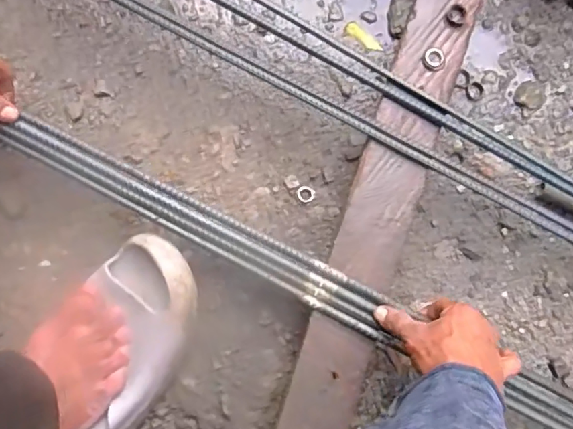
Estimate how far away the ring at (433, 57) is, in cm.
60.4
